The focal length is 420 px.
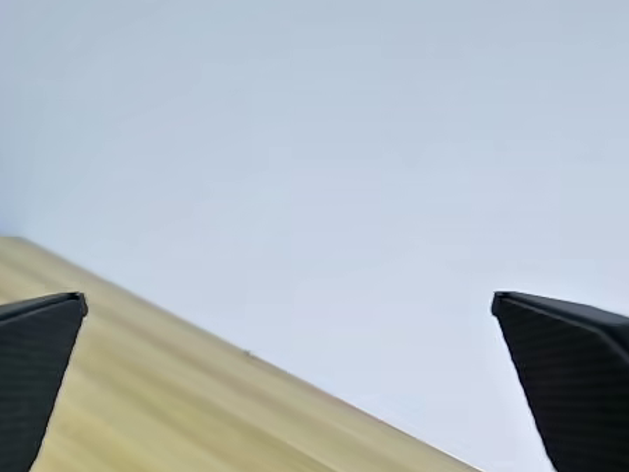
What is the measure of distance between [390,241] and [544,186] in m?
0.239

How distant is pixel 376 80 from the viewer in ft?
2.367

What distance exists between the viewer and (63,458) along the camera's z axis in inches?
15.75

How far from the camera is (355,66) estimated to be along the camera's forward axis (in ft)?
2.398

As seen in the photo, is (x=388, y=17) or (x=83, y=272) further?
(x=83, y=272)

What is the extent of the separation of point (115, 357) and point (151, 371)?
6.0cm

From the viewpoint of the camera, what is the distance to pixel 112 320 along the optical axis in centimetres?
74.5

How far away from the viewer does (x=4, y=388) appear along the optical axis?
63mm

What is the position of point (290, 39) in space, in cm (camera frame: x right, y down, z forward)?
(-4.3, -34.0, 76.2)

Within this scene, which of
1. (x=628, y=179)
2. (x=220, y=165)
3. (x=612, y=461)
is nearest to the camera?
(x=612, y=461)

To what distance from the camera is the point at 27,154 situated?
3.165 ft

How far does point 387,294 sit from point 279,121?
363 millimetres

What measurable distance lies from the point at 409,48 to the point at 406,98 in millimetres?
77

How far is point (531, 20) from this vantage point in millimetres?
653

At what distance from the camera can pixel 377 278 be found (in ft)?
2.422

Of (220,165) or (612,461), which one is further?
(220,165)

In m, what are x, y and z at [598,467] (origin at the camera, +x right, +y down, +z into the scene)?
(0.043, 0.035, 0.064)

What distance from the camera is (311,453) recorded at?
574 mm

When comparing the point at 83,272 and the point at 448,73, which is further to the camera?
the point at 83,272

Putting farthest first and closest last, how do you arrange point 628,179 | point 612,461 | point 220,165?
point 220,165
point 628,179
point 612,461

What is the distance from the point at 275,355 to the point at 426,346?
28.2cm

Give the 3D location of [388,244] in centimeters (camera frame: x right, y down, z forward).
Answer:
(12.5, 1.5, 72.9)

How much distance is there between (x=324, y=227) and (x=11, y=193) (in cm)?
77.7
